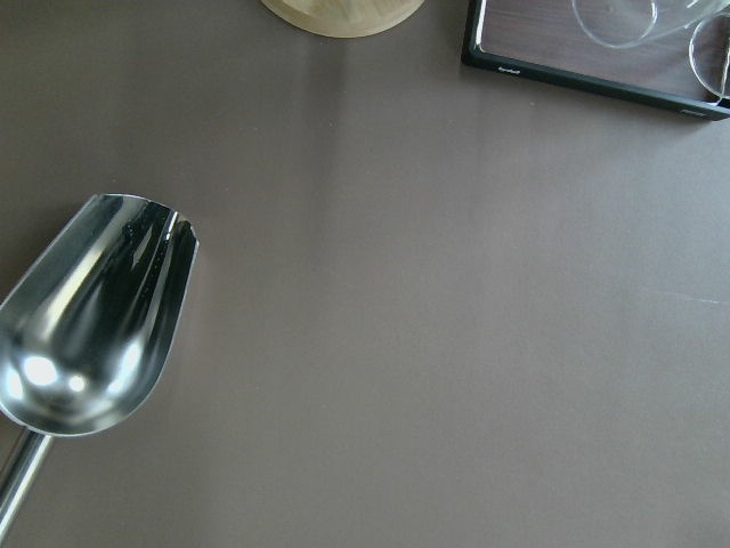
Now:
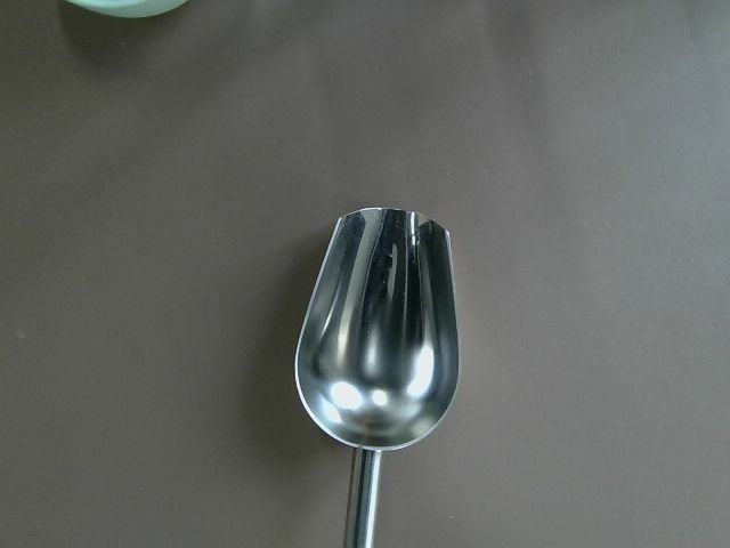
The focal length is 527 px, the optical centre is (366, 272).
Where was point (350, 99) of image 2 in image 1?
[154, 88]
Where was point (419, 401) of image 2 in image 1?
[113, 394]
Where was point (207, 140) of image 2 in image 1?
out of view
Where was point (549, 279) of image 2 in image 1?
[291, 316]
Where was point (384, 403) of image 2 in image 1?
[79, 389]
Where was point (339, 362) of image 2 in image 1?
[45, 335]
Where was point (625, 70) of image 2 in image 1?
[412, 151]
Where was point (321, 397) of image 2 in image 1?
[8, 366]
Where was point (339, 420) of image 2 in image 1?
[19, 395]
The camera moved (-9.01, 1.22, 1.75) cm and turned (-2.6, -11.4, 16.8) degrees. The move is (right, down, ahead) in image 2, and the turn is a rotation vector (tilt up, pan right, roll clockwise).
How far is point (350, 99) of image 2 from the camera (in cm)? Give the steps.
Same point in image 1: (154, 88)
Lens distortion: small
Without the rotation = (154, 88) rotated by (2.6, 11.4, -16.8) degrees = (221, 125)
Disparity in x = 221 - 350 = -129 px
Pixels from centre = 221 - 366 = -145 px
Depth = (focal length * move right - pixels from centre * move ahead) / disparity = (527 * (-9.01) - (-145) * 1.75) / (-129) = (-4748.27 - (-253.75)) / (-129) = -4494.52 / (-129) = 34.8 cm
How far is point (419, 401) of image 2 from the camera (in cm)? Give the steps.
Same point in image 1: (113, 394)
Lens distortion: small
Without the rotation = (113, 394) rotated by (2.6, 11.4, -16.8) degrees = (271, 411)
Disparity in x = 271 - 419 = -148 px
Pixels from centre = 271 - 366 = -95 px
Depth = (focal length * move right - pixels from centre * move ahead) / disparity = (527 * (-9.01) - (-95) * 1.75) / (-148) = (-4748.27 - (-166.25)) / (-148) = -4582.02 / (-148) = 31.0 cm
